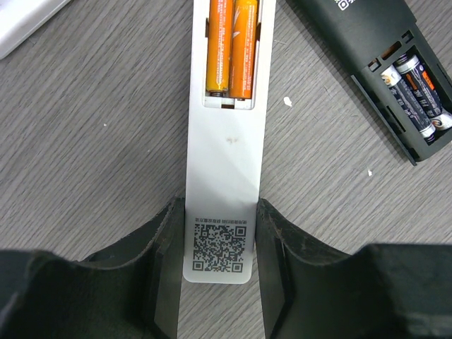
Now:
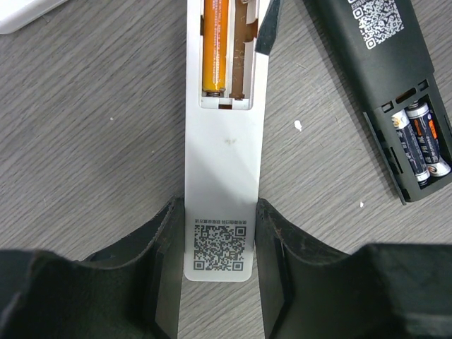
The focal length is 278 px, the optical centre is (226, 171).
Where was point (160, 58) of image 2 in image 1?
[142, 59]
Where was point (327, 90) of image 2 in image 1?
[310, 62]
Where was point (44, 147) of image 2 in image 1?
[46, 163]
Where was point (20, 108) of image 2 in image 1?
[20, 128]
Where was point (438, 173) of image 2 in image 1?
[444, 126]
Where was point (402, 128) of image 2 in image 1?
[394, 85]
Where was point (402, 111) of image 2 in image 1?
[391, 67]
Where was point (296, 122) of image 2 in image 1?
[286, 99]
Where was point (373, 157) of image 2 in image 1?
[372, 122]
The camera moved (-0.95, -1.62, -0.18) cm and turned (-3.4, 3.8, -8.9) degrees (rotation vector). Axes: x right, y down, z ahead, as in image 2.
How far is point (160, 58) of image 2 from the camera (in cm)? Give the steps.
Same point in image 1: (142, 59)
Lens distortion: small
Without the rotation = (142, 59) rotated by (3.4, -3.8, 8.9) degrees = (140, 23)
Parallax in y = 23 - 58 = -35 px
Pixels from centre = 23 - 171 = -148 px
Depth = (focal length · move down - pixels from centre · move ahead) / parallax = (278 · (-1.62) - (-148) · (-0.18)) / (-35) = (-450.36 - 26.64) / (-35) = -477 / (-35) = 13.6 cm
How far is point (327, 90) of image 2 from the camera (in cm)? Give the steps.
Same point in image 1: (310, 62)
Lens distortion: small
Without the rotation = (310, 62) rotated by (3.4, -3.8, 8.9) degrees = (309, 58)
Parallax in y = 58 - 90 = -32 px
Pixels from centre = 58 - 171 = -113 px
Depth = (focal length · move down - pixels from centre · move ahead) / parallax = (278 · (-1.62) - (-113) · (-0.18)) / (-32) = (-450.36 - 20.34) / (-32) = -470.7 / (-32) = 14.7 cm
